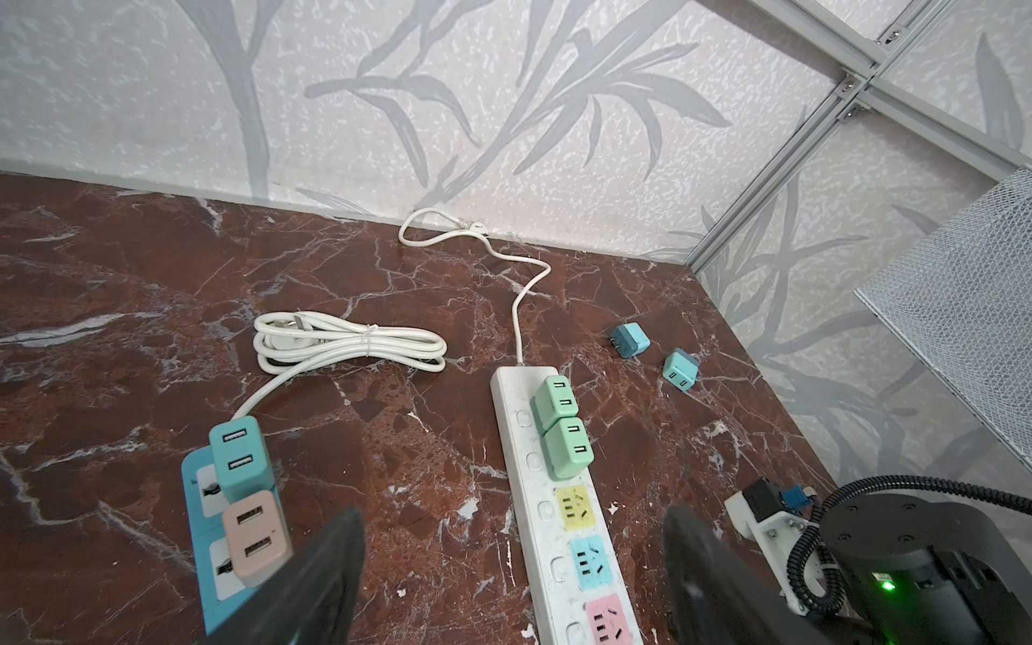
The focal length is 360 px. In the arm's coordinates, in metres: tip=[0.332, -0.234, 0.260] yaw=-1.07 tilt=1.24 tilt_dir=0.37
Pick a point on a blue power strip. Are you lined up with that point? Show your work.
Blue power strip: at (198, 503)
Spot straight below the gripper: (382, 631)
Error right in the picture ≈ -0.140 m
Error up in the picture ≈ 0.058 m
Picture right, in the arm's axes = (cos(yaw), sin(yaw)) = (cos(-1.07), sin(-1.07)) = (0.480, -0.877)
Picture up, in the arm's axes = (-sin(yaw), cos(yaw)) = (0.877, 0.480)
Move = error right · picture right + error up · picture up = -0.140 · (0.480, -0.877) + 0.058 · (0.877, 0.480) = (-0.016, 0.151) m
Target = tip + move = (0.332, -0.234) + (-0.016, 0.151) = (0.316, -0.083) m
Distance to move = √((-0.016)² + 0.151²) = 0.152 m
Lined up (within 0.02 m)? 0.152 ≥ 0.02, so no
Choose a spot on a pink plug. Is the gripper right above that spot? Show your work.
Pink plug: at (257, 539)
Spot straight below the gripper: (382, 631)
Error right in the picture ≈ -0.089 m
Error up in the picture ≈ 0.031 m
Picture right, in the arm's axes = (cos(yaw), sin(yaw)) = (cos(-1.07), sin(-1.07)) = (0.480, -0.877)
Picture up, in the arm's axes = (-sin(yaw), cos(yaw)) = (0.877, 0.480)
Move = error right · picture right + error up · picture up = -0.089 · (0.480, -0.877) + 0.031 · (0.877, 0.480) = (-0.016, 0.093) m
Target = tip + move = (0.332, -0.234) + (-0.016, 0.093) = (0.316, -0.141) m
Distance to move = √((-0.016)² + 0.093²) = 0.094 m
Lined up (within 0.02 m)? 0.094 ≥ 0.02, so no
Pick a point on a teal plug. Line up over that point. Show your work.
Teal plug: at (239, 457)
Spot straight below the gripper: (382, 631)
Error right in the picture ≈ -0.115 m
Error up in the picture ≈ 0.072 m
Picture right, in the arm's axes = (cos(yaw), sin(yaw)) = (cos(-1.07), sin(-1.07)) = (0.480, -0.877)
Picture up, in the arm's axes = (-sin(yaw), cos(yaw)) = (0.877, 0.480)
Move = error right · picture right + error up · picture up = -0.115 · (0.480, -0.877) + 0.072 · (0.877, 0.480) = (0.008, 0.135) m
Target = tip + move = (0.332, -0.234) + (0.008, 0.135) = (0.340, -0.099) m
Distance to move = √(0.008² + 0.135²) = 0.135 m
Lined up already (within 0.02 m)? 0.135 ≥ 0.02, so no
